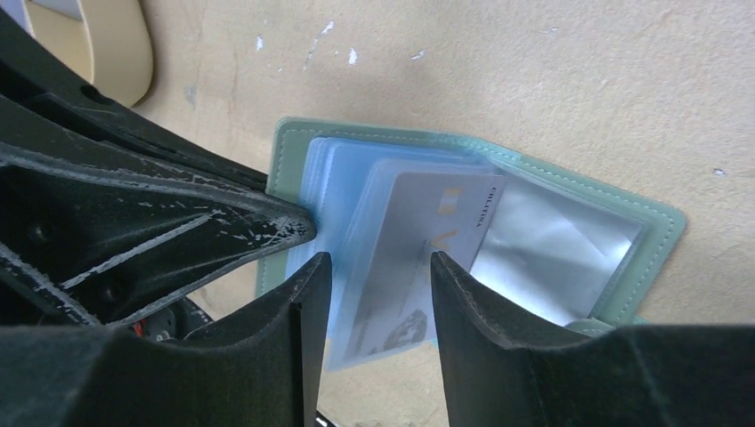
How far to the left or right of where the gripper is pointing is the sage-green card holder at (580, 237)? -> Right 0.076 m
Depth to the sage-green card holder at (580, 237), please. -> 0.145 m
